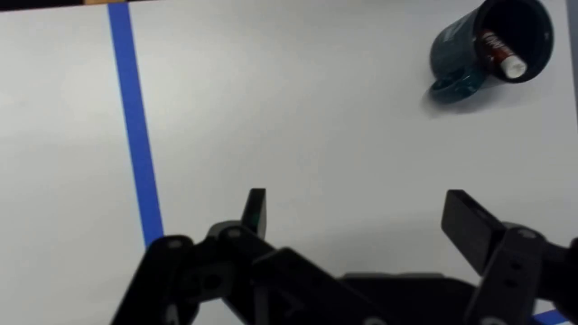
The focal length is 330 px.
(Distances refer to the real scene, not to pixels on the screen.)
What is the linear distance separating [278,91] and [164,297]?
35.8 centimetres

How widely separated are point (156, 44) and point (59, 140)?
0.16 metres

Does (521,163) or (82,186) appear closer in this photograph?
(82,186)

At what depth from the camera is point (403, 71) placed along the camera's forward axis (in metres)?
0.45

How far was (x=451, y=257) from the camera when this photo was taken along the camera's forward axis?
1.530 ft

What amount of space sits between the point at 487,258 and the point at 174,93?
0.37 metres

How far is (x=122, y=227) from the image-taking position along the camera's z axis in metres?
0.39

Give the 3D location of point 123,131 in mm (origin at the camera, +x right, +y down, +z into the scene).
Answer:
(-197, -38, 391)

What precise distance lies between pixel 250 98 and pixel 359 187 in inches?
7.23

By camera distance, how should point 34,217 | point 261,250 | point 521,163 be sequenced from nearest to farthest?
point 261,250
point 34,217
point 521,163

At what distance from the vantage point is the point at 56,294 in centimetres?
38.4

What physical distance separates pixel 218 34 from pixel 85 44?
152 millimetres

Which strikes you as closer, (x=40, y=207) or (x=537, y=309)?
(x=40, y=207)

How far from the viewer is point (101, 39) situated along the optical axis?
38.5 cm

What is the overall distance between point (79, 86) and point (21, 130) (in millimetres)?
80

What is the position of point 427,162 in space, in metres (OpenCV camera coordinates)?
(0.187, -0.002, 0.456)

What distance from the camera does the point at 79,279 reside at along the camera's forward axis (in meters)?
0.39

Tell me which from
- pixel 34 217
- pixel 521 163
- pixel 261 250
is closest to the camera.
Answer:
pixel 261 250

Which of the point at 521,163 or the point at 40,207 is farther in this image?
the point at 521,163

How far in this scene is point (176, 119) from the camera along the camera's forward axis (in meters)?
0.40

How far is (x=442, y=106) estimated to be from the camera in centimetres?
45.6

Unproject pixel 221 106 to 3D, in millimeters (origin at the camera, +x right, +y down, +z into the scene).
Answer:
(-85, -71, 409)

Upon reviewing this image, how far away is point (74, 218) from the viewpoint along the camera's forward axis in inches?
15.16
